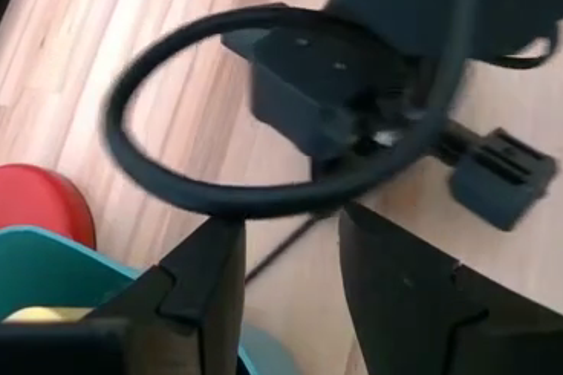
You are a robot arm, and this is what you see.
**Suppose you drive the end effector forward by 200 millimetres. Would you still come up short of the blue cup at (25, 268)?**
No.

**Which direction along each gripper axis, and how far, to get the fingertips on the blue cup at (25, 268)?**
13.0 centimetres to the left / 9.7 centimetres down / 12.7 centimetres forward.

